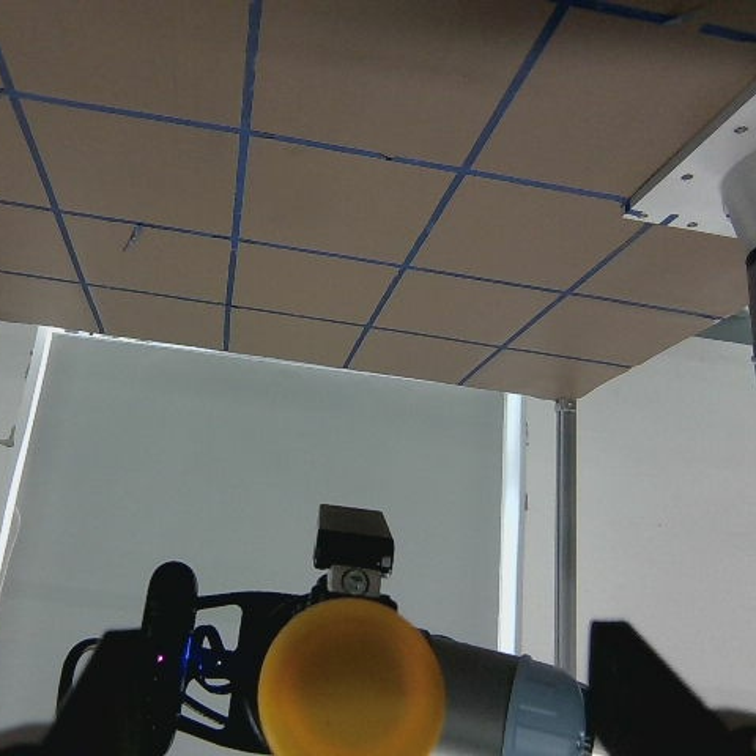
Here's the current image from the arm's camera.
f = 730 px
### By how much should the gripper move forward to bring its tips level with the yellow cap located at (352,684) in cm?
Looks like 0.6 centimeters.

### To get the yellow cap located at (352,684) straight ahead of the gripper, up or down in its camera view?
Down, in its own frame.

